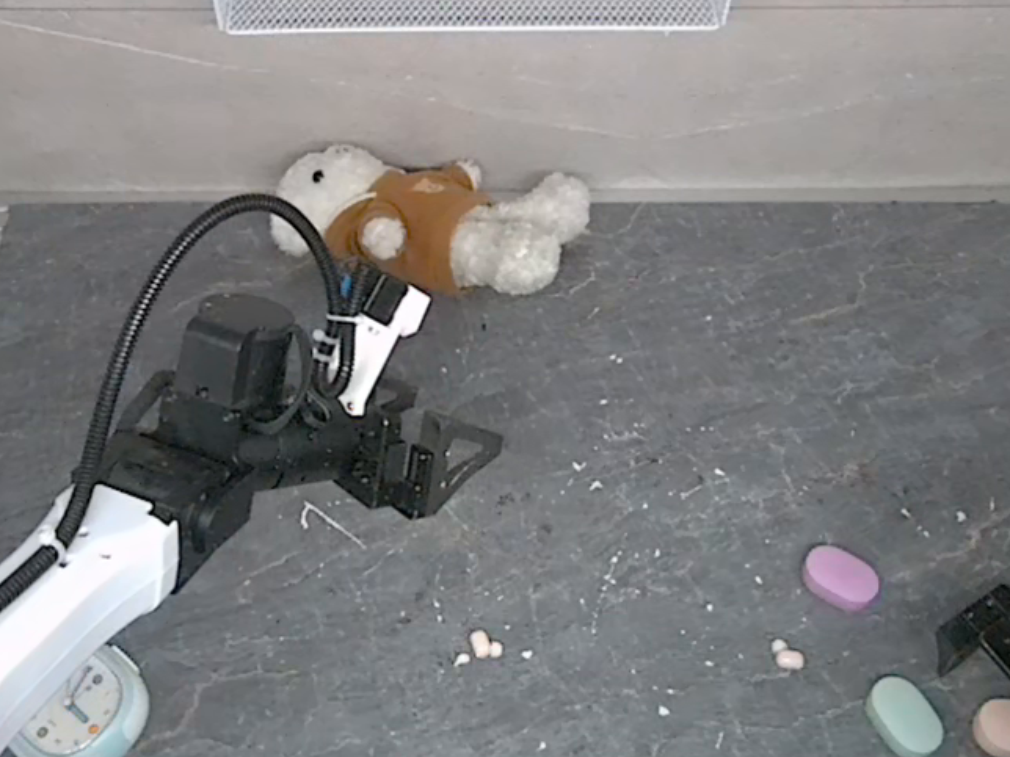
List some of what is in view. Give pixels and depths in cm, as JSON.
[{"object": "purple earbud case", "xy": [835, 574], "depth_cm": 93.4}, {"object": "mint green earbud case", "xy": [899, 713], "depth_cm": 86.1}, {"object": "white teddy bear brown hoodie", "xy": [435, 226], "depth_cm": 108.3}, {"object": "mint alarm clock", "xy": [82, 737], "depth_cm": 84.3}]
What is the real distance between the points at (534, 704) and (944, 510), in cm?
40.3
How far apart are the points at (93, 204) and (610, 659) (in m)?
0.722
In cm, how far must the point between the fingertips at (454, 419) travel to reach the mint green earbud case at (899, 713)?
40.8
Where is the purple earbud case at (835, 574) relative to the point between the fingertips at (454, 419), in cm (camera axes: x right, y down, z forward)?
31.2, 14.0, 12.0
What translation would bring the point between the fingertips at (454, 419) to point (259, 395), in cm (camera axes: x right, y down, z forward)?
-11.3, -2.9, -14.8
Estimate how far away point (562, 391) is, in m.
1.079
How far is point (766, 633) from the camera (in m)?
0.921
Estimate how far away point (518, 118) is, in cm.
119.5
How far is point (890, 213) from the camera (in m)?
1.229
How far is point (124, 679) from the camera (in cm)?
86.4
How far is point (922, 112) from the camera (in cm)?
119.4
